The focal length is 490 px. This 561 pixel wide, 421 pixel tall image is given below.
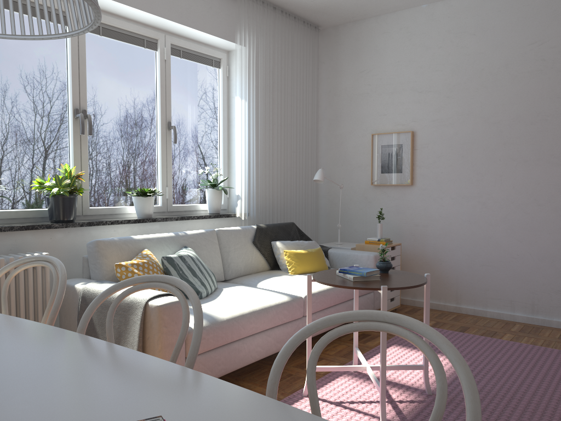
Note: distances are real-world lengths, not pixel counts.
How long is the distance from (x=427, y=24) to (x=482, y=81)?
80cm

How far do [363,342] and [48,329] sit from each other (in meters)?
2.75

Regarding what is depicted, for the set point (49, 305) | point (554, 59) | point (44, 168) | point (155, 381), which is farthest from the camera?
point (554, 59)

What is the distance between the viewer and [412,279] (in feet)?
8.49

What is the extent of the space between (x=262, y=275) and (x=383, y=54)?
2626 millimetres

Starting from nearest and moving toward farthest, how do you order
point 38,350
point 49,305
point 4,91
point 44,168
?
point 38,350, point 49,305, point 4,91, point 44,168

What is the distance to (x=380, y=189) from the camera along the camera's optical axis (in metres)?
5.00

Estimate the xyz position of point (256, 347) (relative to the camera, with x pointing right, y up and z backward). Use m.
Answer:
(-0.14, -0.77, -2.91)

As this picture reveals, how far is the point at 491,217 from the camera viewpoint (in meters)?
4.35

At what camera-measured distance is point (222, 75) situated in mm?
4511

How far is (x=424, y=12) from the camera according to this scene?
15.2 feet

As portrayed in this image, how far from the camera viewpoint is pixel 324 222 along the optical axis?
5.43 meters

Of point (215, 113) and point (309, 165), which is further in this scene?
point (309, 165)

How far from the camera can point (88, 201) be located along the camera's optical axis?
137 inches

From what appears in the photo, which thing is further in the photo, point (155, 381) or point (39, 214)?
point (39, 214)

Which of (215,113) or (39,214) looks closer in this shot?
(39,214)

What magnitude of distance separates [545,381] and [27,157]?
11.6ft

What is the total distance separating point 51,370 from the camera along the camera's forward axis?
1.01 m

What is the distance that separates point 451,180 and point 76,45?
11.0 feet

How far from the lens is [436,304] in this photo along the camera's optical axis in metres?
4.67

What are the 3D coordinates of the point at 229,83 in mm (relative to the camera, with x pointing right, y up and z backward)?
(-477, 1278, -4571)

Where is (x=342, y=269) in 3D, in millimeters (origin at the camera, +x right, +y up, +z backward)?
(334, -271, -2608)

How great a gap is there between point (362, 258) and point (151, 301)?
7.40 ft
